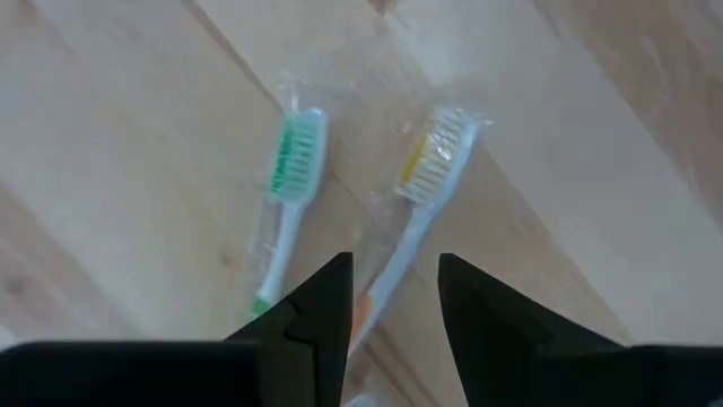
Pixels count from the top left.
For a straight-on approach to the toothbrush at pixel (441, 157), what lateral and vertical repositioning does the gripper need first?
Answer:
To point right at the toothbrush at pixel (441, 157), I need to shift 0.014 m right and 0.030 m up.
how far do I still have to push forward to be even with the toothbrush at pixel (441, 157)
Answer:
The gripper's remaining advance to be level with the toothbrush at pixel (441, 157) is 0.016 m.
